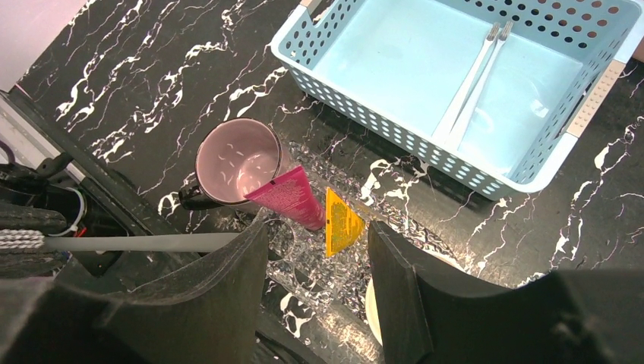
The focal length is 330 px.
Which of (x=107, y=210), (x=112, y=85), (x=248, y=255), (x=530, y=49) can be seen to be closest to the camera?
(x=248, y=255)

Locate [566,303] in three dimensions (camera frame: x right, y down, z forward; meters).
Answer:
(0.026, 0.013, 0.035)

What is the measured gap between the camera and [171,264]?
40.2 centimetres

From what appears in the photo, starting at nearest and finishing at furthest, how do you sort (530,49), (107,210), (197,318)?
(197,318) → (530,49) → (107,210)

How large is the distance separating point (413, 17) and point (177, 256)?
1.378ft

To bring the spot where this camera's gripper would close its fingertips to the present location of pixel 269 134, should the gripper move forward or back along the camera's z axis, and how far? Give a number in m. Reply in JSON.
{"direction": "forward", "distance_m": 0.179}

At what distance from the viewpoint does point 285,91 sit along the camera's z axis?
0.429m

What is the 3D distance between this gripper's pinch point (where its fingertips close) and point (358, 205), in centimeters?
22.8

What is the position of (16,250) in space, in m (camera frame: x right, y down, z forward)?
(-0.116, 0.025, 0.124)

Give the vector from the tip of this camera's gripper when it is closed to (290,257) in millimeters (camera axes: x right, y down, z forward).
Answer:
(-28, 64, 223)

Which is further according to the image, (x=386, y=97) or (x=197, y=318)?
(x=386, y=97)

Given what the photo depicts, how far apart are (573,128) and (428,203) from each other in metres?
0.144

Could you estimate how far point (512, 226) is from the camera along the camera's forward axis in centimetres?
33.6

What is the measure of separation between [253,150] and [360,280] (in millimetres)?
192

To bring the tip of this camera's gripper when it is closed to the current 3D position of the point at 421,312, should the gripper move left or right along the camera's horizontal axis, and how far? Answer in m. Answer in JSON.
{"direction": "right", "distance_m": 0.030}

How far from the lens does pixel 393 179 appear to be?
1.222ft

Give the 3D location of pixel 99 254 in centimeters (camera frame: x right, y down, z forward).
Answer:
(-28.6, 8.9, 41.9)

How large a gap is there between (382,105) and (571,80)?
207mm

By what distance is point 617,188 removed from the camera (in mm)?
326

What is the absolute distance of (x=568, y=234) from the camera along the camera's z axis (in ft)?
1.065

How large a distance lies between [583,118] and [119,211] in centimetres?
52.1

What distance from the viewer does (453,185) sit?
1.173ft

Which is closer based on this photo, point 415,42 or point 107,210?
point 415,42

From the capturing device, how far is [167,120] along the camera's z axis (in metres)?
0.454

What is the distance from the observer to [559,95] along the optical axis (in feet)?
1.174

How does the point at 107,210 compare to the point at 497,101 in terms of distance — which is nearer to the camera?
the point at 497,101

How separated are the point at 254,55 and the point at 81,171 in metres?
0.295
